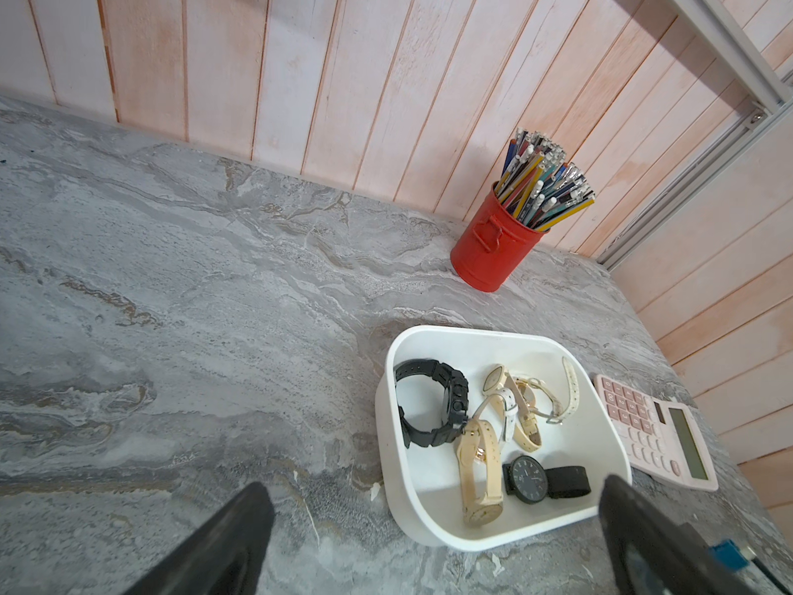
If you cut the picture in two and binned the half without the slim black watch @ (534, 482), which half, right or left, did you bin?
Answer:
Left
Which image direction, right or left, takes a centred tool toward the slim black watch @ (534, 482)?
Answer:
Right
